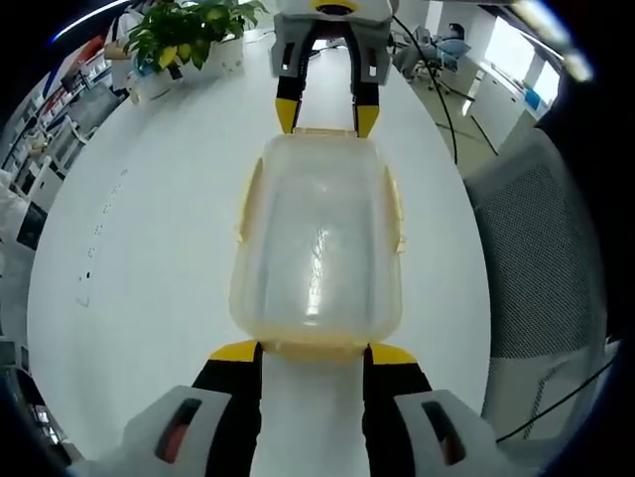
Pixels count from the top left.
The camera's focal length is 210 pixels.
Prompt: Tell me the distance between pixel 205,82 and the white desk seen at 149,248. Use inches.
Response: 19.9 inches.

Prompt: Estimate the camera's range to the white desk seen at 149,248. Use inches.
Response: 8.2 inches.

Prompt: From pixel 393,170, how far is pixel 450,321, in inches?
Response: 7.9 inches.

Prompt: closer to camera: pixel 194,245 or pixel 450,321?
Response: Pixel 450,321.

